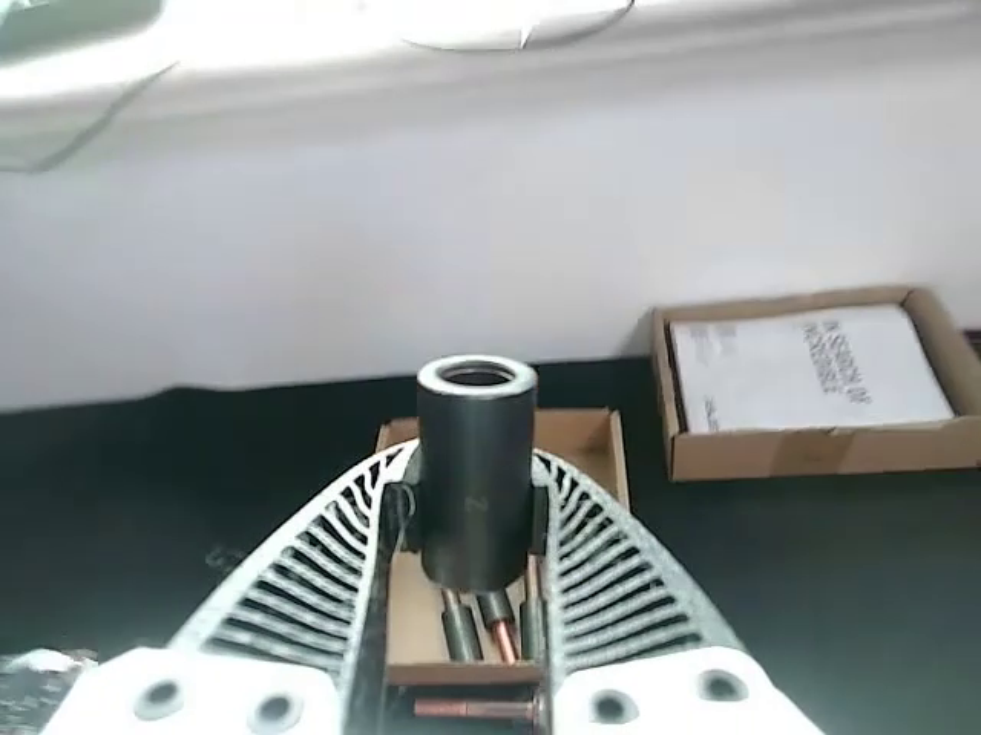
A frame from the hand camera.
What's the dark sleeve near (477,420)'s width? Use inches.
About 0.7 inches across.
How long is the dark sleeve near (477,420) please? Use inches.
Maybe 1.6 inches.
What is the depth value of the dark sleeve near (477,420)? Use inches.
It's about 4.4 inches away.
